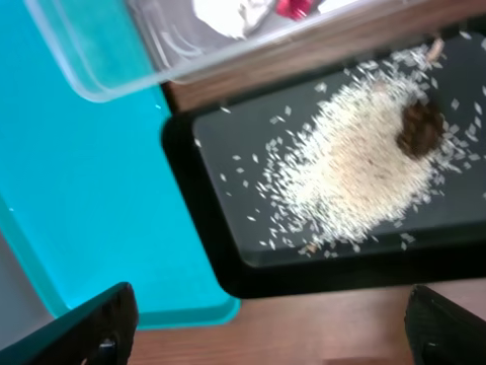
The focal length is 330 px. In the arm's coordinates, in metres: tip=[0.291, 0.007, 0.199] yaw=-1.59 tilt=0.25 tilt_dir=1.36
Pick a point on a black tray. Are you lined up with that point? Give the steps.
Black tray: at (482, 237)
Going straight down, the gripper lands at: (329, 135)
Gap right in the image: about 0.135 m
Gap up in the image: about -0.079 m
Image right, in the arm's axes = (cos(yaw), sin(yaw)) = (cos(-1.59), sin(-1.59)) = (-0.019, -1.000)
Image up, in the arm's axes = (-sin(yaw), cos(yaw)) = (1.000, -0.019)
Move = gap right * image right + gap up * image up = 0.135 * (-0.019, -1.000) + (-0.079) * (1.000, -0.019) = (-0.082, -0.133) m
Target = tip + move = (0.291, 0.007) + (-0.082, -0.133) = (0.209, -0.126) m
Length of the move = sqrt((-0.082)^2 + (-0.133)^2) = 0.156 m
Lined up (within 0.02 m)? 0.156 >= 0.02, so no
